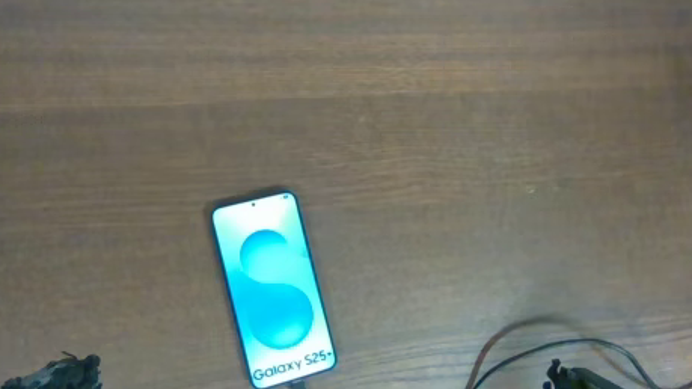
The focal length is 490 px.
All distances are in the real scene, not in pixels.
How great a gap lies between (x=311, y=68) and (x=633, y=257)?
1.247 ft

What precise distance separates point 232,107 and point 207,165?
56 mm

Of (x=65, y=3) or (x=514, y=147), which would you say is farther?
(x=514, y=147)

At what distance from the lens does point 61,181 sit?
0.396 metres

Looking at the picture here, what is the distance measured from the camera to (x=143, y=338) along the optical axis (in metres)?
0.391

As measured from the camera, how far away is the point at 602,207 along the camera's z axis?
1.669 ft

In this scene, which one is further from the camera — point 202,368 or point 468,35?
point 468,35

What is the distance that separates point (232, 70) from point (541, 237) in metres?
0.336

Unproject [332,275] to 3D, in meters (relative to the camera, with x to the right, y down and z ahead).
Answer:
(-0.012, 0.072, 0.435)

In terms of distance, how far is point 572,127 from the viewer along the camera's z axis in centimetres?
51.4

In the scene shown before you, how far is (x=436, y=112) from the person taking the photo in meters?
0.482

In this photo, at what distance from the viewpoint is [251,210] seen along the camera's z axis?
41.8cm

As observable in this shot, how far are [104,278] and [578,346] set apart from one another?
0.443m

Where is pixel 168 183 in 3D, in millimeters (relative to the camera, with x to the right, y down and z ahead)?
(-152, -9, 415)

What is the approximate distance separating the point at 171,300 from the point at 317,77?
23.7cm

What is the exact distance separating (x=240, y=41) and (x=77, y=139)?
6.45 inches

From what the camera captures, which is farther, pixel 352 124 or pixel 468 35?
pixel 468 35

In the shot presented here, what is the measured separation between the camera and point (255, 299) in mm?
408

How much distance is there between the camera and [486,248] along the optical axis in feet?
1.548

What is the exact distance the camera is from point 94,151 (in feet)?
1.328

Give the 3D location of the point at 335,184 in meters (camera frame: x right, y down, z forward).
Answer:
(-0.010, -0.008, 0.448)
